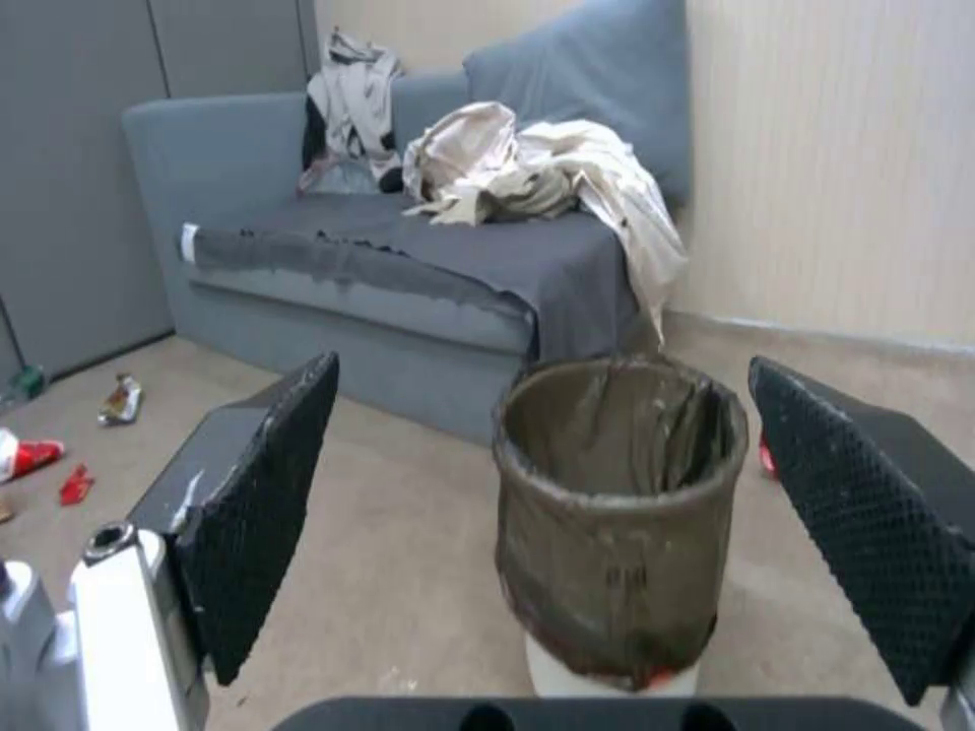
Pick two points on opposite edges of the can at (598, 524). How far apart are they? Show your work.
Real span ~ 21.4 cm
Edge pixels: (498, 524), (730, 524)
Span in the image = 730 - 498 = 232 px
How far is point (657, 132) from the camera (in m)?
1.225
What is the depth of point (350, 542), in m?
0.794
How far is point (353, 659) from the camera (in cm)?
62.1
